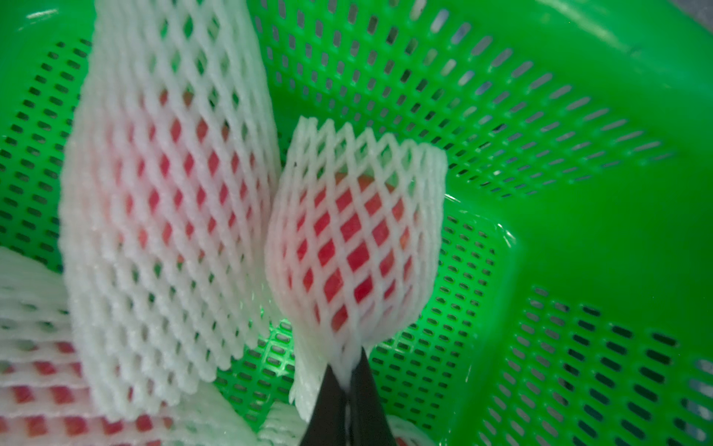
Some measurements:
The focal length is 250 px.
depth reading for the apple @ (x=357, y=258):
7.8 cm
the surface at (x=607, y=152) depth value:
9.1 cm
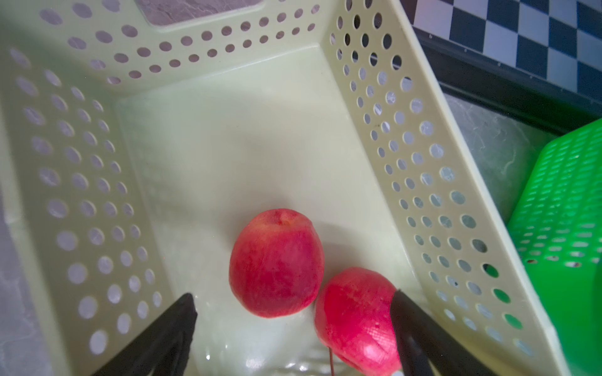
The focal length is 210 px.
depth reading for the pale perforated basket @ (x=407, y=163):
15.6 cm
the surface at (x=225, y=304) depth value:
16.1 cm
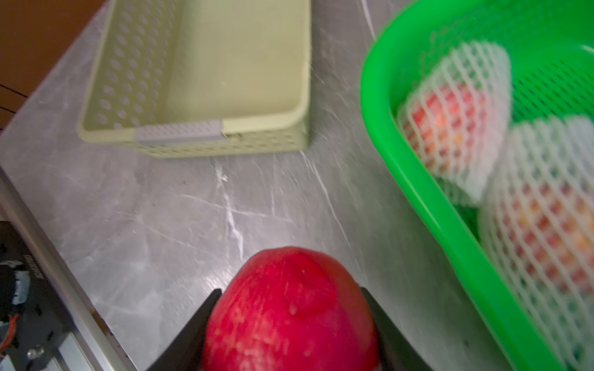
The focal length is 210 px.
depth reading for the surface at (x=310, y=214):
20.8 cm
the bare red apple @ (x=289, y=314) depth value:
5.7 cm
